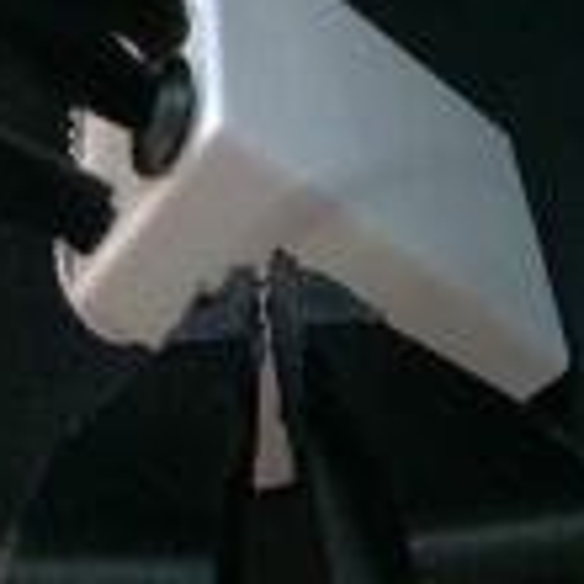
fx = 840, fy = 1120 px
**Question:** Measure how far the holder seen at <342, 167> and the spot at <528, 71> are from each other. No need to be exact. Use a full sentence.
**Answer:** From the holder seen at <342, 167> to the spot at <528, 71> it is 15cm.

**Question:** Estimate the camera's range to the spot at <23, 108>. No need to be exact. Use a full sentence.
**Answer:** From the lens, the spot at <23, 108> is about 43cm away.

**Question:** Quick one: depth of the spot at <432, 448>? No need to be exact. Use a full sentence.
**Answer:** Along the camera's viewing axis, the spot at <432, 448> is 9cm out.

**Question:** Which of these two is further from the camera: the spot at <161, 448>, the spot at <475, 326>? Use a full sentence.
**Answer:** Of the spot at <161, 448> and the spot at <475, 326>, the more distant from the viewpoint is the spot at <475, 326>.

**Question:** What's the distance from my viewpoint to the holder seen at <342, 167>? No need to be exact. Use a full sentence.
**Answer:** The distance from the camera to the holder seen at <342, 167> is 21cm.

**Question:** How far off is the spot at <528, 71> from whoever took this picture? No need to be exact. Use a full sentence.
**Answer:** The spot at <528, 71> appears at a camera distance of 33cm.

